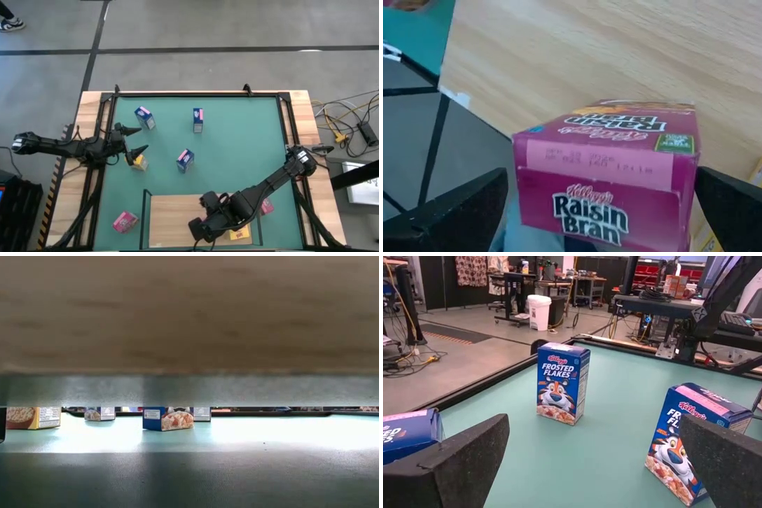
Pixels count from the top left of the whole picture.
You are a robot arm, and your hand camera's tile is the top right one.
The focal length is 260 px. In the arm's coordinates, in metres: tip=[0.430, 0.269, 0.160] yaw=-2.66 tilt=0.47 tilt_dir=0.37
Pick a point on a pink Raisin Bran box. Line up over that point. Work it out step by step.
Pink Raisin Bran box: at (607, 178)
Where the gripper would land: (609, 183)
Offset right in the image ≈ 0.003 m
Offset up in the image ≈ 0.008 m
Image right, in the arm's axes = (cos(yaw), sin(yaw)) = (cos(-2.66), sin(-2.66)) = (-0.886, -0.463)
Image up, in the arm's axes = (-sin(yaw), cos(yaw)) = (0.463, -0.886)
Move = offset right × image right + offset up × image up = 0.003 × (-0.886, -0.463) + 0.008 × (0.463, -0.886) = (0.001, -0.008) m
Target = tip + move = (0.430, 0.269) + (0.001, -0.008) = (0.431, 0.261) m
Distance to move = √(0.001² + (-0.008)²) = 0.008 m
Lined up before moving (within 0.02 m)? 0.008 < 0.02, so yes
